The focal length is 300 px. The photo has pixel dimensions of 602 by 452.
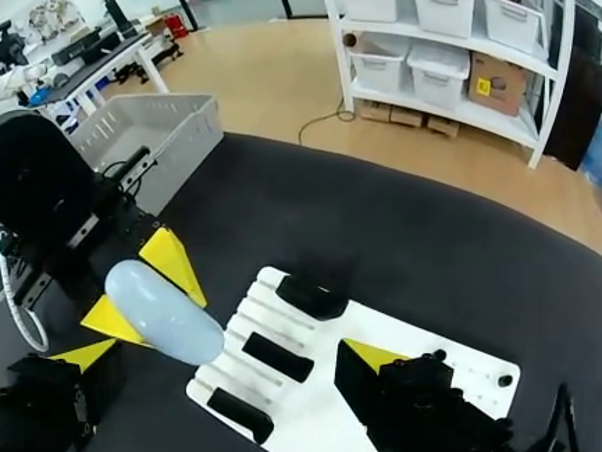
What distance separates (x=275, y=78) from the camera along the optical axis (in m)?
2.046

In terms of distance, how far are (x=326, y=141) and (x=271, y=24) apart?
240.1cm

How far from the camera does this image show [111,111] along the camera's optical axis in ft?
1.733

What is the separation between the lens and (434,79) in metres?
1.208

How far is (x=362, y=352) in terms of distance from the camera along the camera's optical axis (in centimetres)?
9.3

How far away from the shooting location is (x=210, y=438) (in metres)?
0.214

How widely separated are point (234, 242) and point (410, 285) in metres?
0.204

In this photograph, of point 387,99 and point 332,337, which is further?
point 387,99

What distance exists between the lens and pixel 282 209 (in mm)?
357

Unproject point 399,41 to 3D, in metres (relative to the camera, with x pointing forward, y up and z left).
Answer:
(1.339, 1.013, -0.602)

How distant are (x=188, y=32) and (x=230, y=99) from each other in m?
2.538

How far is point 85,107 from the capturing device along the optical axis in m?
1.136

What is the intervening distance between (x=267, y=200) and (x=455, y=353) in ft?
0.909

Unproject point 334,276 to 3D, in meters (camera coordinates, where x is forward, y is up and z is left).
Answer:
(0.298, -0.051, -0.035)

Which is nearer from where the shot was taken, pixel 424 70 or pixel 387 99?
pixel 424 70

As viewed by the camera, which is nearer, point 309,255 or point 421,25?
point 309,255

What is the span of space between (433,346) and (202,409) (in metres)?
0.224

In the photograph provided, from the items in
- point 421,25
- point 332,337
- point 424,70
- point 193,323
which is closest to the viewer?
point 193,323

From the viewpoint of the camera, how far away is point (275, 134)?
5.413ft

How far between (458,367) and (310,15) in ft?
12.081

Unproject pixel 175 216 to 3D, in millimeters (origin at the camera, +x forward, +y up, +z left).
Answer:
(381, 15, 172)

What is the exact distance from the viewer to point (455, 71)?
1115mm

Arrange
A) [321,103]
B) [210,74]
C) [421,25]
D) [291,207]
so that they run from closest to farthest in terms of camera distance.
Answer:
[291,207], [421,25], [321,103], [210,74]
